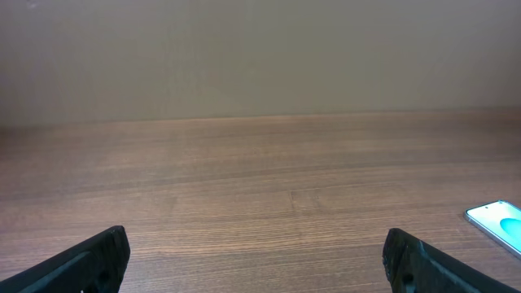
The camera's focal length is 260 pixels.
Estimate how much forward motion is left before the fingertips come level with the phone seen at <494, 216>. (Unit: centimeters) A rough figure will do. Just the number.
19

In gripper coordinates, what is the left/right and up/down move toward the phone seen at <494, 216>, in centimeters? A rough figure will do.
right: 29, down: 15

